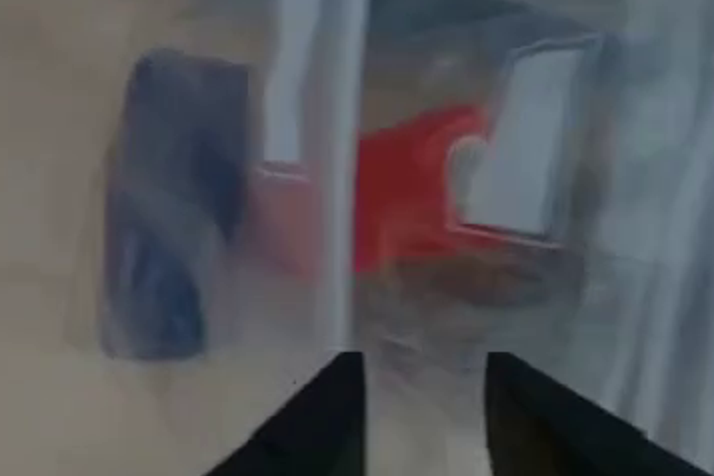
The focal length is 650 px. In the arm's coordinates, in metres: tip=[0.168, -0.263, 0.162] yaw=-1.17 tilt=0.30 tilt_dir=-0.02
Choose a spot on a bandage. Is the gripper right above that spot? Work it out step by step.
Bandage: pixel (171, 205)
Spot straight below the gripper: (343, 276)
Offset right in the picture ~ -0.070 m
Offset up in the picture ~ 0.030 m
Picture right, in the arm's axes = (cos(yaw), sin(yaw)) = (cos(-1.17), sin(-1.17)) = (0.390, -0.921)
Picture up, in the arm's axes = (-sin(yaw), cos(yaw)) = (0.921, 0.390)
Move = offset right * picture right + offset up * picture up = -0.070 * (0.390, -0.921) + 0.030 * (0.921, 0.390) = (0.000, 0.076) m
Goal = tip + move = (0.168, -0.263) + (0.000, 0.076) = (0.168, -0.187) m
Length of the move = sqrt(0.000**2 + 0.076**2) = 0.076 m
Lined up (within 0.02 m)? 0.076 >= 0.02, so no
